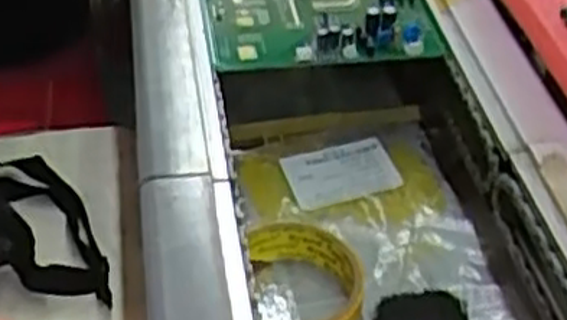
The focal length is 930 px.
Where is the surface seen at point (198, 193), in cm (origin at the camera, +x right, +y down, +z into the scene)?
(-4.6, 1.8, 49.7)

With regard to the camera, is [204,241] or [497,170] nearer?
[204,241]

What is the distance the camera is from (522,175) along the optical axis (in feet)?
1.74

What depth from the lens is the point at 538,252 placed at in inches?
19.79

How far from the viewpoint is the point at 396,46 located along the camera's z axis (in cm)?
62.8

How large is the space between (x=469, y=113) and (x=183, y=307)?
0.24 metres

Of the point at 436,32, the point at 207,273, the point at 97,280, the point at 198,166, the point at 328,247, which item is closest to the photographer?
the point at 207,273

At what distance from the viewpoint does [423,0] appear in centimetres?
68.0

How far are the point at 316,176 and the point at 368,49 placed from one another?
0.309 ft

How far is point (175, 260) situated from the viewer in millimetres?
467

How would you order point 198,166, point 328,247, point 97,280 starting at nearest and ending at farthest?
point 198,166 → point 328,247 → point 97,280

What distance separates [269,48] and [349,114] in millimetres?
102

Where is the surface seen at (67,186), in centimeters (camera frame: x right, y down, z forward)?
(-19.1, 2.4, 81.8)

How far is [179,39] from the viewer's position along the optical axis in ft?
2.01

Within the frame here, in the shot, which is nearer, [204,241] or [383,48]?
[204,241]

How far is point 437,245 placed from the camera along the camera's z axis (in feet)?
1.97

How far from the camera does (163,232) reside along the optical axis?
1.572 feet

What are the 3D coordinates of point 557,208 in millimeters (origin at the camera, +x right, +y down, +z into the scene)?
(149, 26, 506)

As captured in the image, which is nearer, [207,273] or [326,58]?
[207,273]

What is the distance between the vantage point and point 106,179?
875mm

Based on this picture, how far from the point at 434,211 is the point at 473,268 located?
0.05 metres

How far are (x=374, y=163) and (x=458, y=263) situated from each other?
98 millimetres

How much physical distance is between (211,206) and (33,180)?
38.6 centimetres
